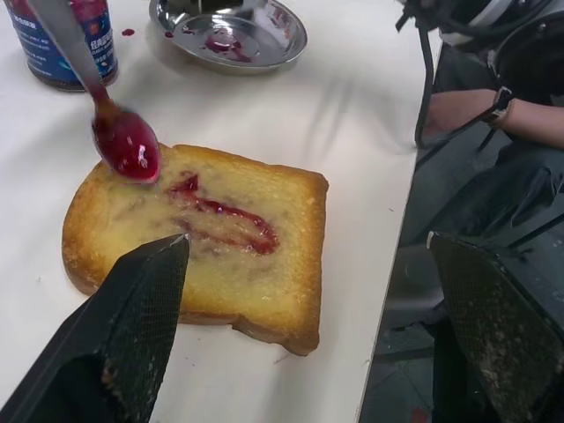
What depth does the camera see the small metal dish at? -> 336 millimeters.
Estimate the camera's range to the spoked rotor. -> Not in frame.
Depth of the spot at pixel 545,173 from the viewer? -> 801 millimeters.
